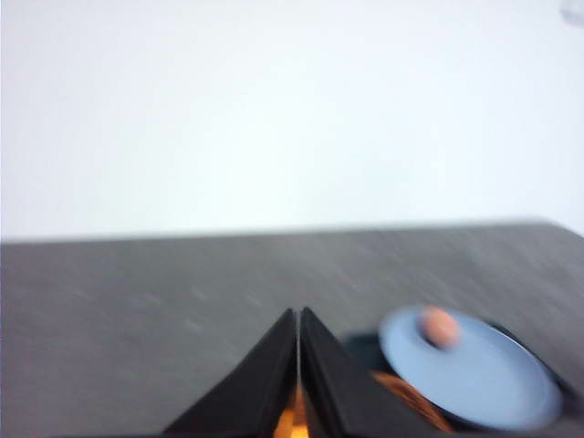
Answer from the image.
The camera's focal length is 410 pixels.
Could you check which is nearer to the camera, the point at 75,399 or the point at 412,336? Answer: The point at 75,399.
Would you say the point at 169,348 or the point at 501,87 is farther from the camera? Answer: The point at 501,87.
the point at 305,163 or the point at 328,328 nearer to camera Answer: The point at 328,328.
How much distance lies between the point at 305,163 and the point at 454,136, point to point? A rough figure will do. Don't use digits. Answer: Thirty-five centimetres.
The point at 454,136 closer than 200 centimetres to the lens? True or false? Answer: True.
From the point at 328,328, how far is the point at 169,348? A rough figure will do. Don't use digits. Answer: Twenty-two centimetres.
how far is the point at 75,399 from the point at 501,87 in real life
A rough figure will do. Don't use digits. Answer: Ninety-five centimetres.
